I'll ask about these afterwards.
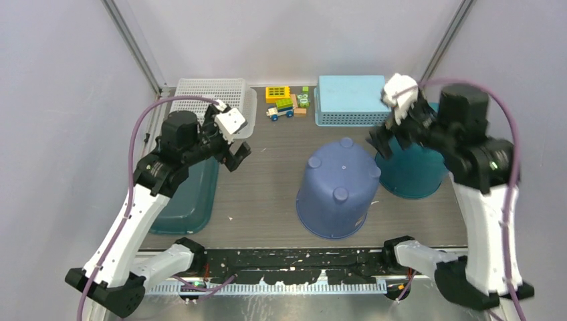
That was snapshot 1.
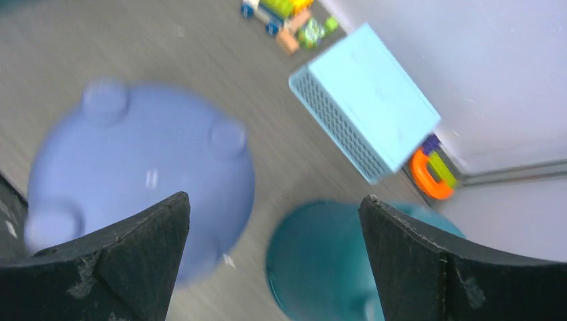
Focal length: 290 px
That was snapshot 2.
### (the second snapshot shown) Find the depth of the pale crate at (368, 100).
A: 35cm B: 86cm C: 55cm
C

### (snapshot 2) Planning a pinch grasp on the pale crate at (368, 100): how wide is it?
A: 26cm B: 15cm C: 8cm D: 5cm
A

